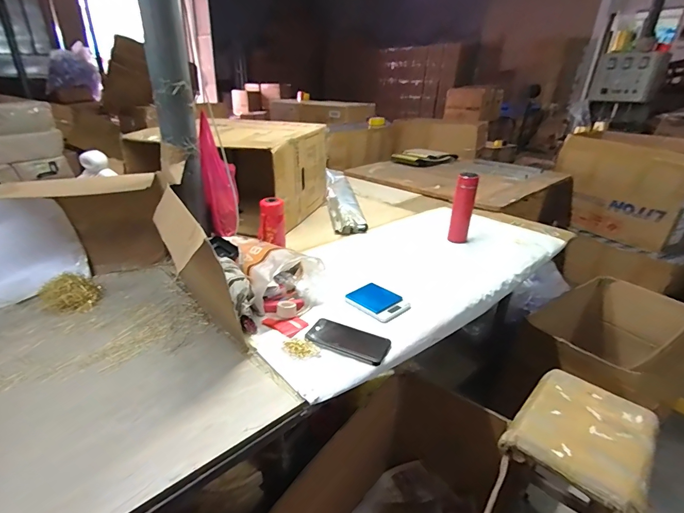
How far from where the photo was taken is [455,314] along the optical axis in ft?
2.91

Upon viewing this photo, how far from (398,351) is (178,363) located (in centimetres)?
43.2

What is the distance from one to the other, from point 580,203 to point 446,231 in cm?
129.9

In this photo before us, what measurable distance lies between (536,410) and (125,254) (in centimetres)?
115.0

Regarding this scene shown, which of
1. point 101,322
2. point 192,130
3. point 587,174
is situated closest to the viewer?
point 101,322

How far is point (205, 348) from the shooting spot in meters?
0.72

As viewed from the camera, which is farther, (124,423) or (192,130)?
(192,130)

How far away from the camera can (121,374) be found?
25.41 inches

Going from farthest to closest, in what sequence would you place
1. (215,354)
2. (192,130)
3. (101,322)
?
(192,130) > (101,322) > (215,354)

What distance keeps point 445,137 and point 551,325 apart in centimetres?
159.5

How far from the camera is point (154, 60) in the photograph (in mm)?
779

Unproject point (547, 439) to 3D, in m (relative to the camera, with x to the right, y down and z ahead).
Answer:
(0.437, 0.395, 0.825)

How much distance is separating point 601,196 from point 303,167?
1716 mm

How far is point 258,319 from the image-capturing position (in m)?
0.80

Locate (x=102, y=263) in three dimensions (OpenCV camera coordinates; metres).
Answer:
(-0.695, 0.020, 0.996)

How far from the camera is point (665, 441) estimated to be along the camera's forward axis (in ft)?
5.53

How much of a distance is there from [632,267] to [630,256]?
0.186 feet

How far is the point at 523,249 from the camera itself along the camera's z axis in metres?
1.27

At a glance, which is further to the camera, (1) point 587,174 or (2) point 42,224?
(1) point 587,174

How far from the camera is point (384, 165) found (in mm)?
2187

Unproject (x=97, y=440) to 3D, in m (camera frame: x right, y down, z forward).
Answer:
(-0.370, 0.278, 0.514)

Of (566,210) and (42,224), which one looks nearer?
(42,224)

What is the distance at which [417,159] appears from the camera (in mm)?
2298
